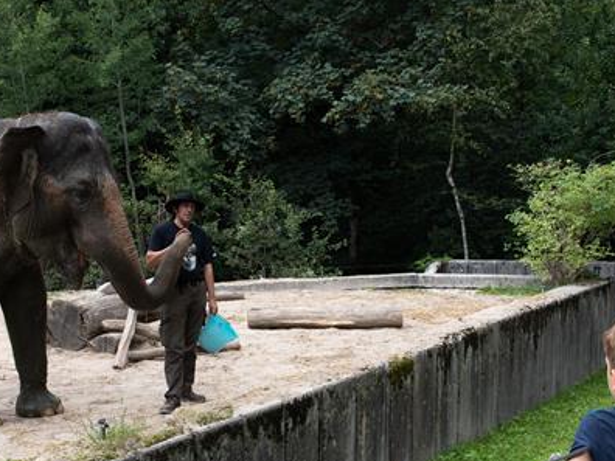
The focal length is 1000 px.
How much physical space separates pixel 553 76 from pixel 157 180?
30.9 ft

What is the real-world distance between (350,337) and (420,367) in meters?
2.64

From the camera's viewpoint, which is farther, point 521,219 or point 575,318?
point 521,219

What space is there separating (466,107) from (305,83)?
316cm

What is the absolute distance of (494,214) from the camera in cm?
2309

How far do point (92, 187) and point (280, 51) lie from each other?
51.2 feet

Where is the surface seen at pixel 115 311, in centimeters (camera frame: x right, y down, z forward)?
(-188, 79, 981)

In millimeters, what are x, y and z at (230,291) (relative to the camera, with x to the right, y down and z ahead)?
(-1103, 874, 14378)

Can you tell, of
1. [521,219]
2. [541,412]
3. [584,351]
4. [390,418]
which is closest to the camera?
[390,418]

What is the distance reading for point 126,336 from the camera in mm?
8973

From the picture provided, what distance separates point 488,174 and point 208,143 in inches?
256

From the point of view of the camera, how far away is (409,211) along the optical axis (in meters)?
24.2

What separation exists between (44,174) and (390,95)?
1345cm

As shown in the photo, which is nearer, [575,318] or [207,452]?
[207,452]

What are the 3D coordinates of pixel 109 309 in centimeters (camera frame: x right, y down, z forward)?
(-194, 78, 980)

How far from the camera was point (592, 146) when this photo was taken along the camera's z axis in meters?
21.5

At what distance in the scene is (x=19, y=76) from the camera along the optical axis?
20.6 metres

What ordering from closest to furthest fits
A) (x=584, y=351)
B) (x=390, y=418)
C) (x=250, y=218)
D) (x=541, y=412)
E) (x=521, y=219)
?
(x=390, y=418) < (x=541, y=412) < (x=584, y=351) < (x=521, y=219) < (x=250, y=218)

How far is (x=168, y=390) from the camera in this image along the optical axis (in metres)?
6.93

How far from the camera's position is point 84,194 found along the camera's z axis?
6173 mm

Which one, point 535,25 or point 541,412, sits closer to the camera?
point 541,412

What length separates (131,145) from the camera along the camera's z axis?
72.9ft

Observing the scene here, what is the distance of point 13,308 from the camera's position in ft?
21.7
